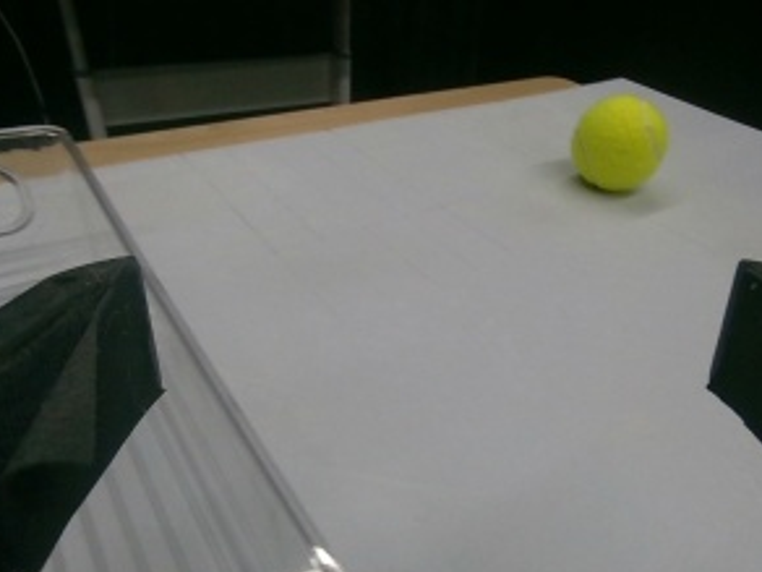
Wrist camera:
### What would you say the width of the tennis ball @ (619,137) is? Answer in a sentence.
Measured across, the tennis ball @ (619,137) comes to 6 centimeters.

